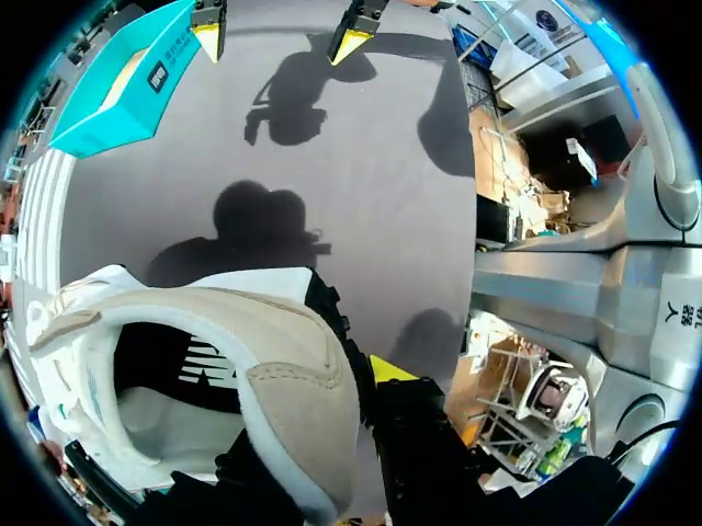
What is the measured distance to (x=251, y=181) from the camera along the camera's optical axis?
31.8 centimetres

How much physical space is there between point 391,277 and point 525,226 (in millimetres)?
1712

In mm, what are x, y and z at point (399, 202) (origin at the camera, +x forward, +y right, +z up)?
(368, 85, 110)

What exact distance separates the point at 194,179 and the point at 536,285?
0.803 m

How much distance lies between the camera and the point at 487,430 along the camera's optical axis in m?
1.426

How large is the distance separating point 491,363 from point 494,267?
45.86 inches

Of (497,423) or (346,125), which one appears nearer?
(346,125)

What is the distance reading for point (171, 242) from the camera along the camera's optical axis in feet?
0.967

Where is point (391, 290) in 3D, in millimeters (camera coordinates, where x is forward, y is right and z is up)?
(375, 69, -37)

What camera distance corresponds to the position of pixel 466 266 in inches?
15.94

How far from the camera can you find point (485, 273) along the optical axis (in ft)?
2.263

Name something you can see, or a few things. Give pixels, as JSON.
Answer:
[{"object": "shoe", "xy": [264, 373]}]

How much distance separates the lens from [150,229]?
28.3cm

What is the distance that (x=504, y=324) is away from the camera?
674mm

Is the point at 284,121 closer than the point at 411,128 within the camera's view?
Yes

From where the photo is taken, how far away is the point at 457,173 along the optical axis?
39.0cm

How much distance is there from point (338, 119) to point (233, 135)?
180 millimetres

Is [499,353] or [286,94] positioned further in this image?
[499,353]
